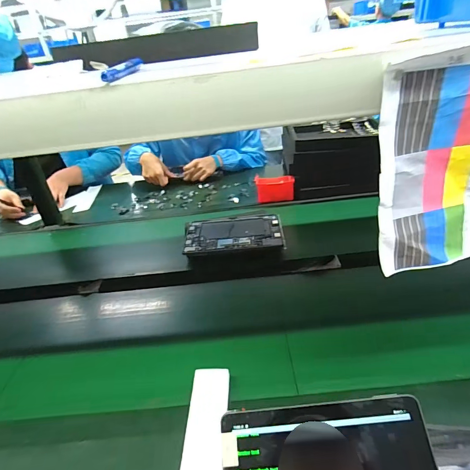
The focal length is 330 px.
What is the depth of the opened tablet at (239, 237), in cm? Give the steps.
Edge pixels: (184, 240), (283, 231)
Actual size ≈ 28.1 cm
Size in the image = sqrt((283 - 184)^2 + (240 - 231)^2) = 99 px
Distance from the camera = focal length * actual size / size in the image = 330 * 28.1 / 99 = 93.7 cm
